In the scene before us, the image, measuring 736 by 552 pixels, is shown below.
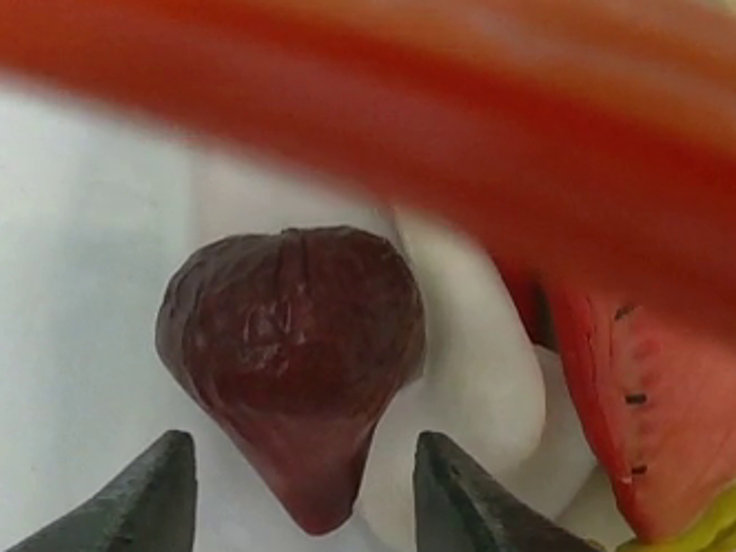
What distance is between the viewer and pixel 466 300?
0.573 feet

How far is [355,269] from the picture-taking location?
0.493ft

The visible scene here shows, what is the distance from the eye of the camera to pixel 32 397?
0.558ft

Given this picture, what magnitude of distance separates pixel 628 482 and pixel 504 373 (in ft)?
0.129

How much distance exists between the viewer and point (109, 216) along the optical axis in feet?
0.578

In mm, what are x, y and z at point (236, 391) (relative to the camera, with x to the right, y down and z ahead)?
(-22, 19, 143)

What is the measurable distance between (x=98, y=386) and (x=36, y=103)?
0.058m

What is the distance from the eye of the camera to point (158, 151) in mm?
180

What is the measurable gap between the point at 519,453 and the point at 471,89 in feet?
0.253

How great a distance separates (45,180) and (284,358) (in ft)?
0.219

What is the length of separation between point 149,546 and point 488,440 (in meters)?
0.099

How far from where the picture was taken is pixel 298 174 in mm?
187

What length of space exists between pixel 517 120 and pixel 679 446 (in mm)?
80

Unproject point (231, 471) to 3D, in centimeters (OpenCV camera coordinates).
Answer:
(-3.0, 4.3, 18.8)

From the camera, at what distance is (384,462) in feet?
0.627

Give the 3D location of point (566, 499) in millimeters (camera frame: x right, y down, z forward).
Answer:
(47, 53, 203)

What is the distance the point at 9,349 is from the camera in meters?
0.168

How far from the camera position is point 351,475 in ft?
0.518
